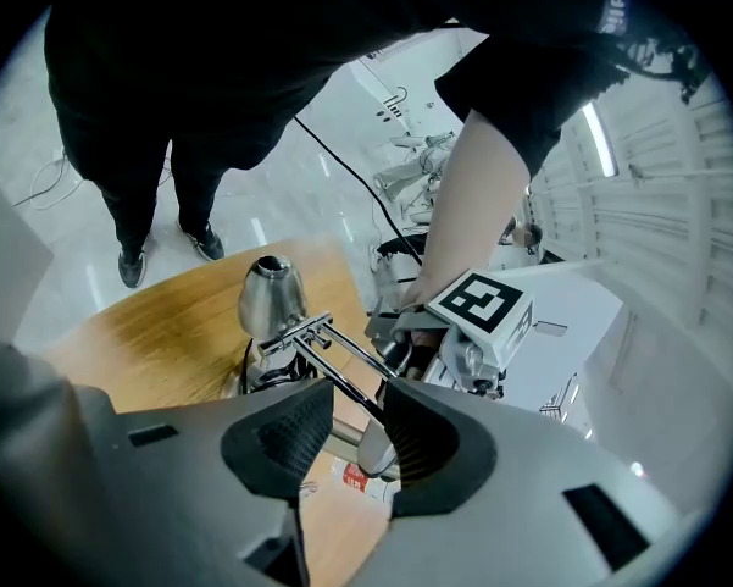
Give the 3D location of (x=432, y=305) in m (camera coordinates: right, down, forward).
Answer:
(0.058, 0.011, 0.158)

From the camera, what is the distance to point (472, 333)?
4.75 inches

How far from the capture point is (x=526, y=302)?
119 millimetres

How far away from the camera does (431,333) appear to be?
14.8 cm

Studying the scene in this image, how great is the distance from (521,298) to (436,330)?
7.4 cm

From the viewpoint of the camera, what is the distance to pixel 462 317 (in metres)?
0.133

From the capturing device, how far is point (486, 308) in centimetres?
13.1

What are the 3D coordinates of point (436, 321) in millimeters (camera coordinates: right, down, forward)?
(58, 23, 147)

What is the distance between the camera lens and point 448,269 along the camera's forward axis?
0.190 metres

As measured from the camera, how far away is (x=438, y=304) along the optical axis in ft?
0.510

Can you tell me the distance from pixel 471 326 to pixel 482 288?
0.045 m

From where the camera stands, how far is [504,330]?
11.1cm

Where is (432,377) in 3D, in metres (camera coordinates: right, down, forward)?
(0.052, 0.066, 0.134)

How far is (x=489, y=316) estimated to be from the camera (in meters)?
0.124
